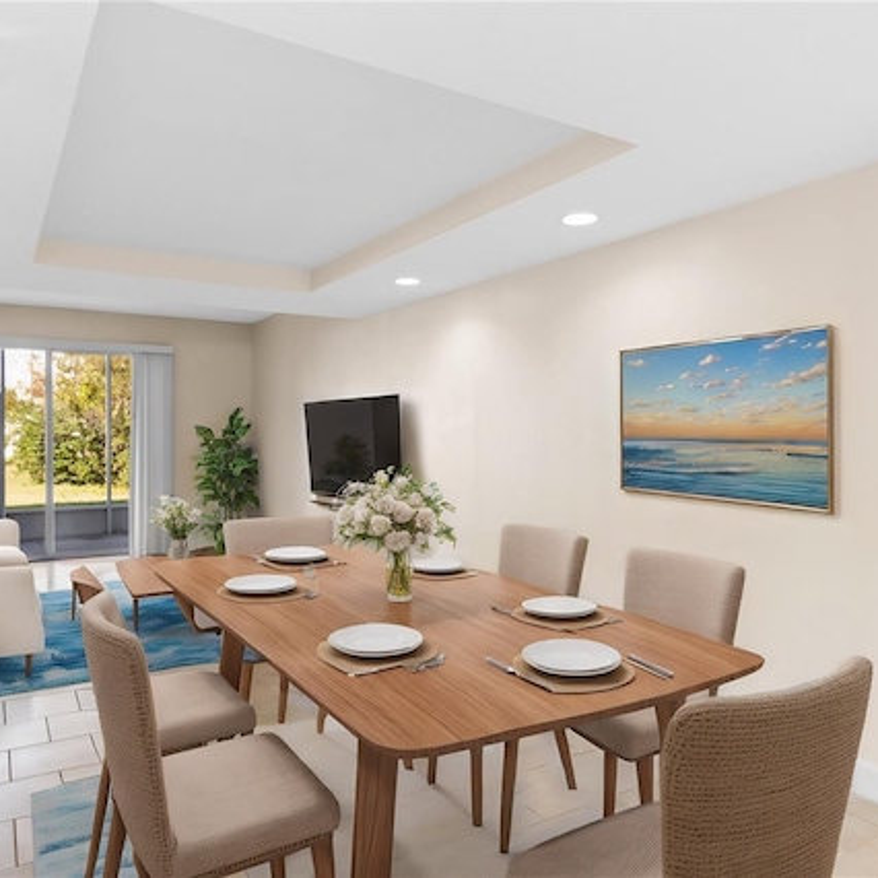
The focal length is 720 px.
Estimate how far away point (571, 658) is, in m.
1.677
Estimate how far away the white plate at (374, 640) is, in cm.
181.1
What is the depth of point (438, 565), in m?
2.766
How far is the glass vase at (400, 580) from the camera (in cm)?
233.0
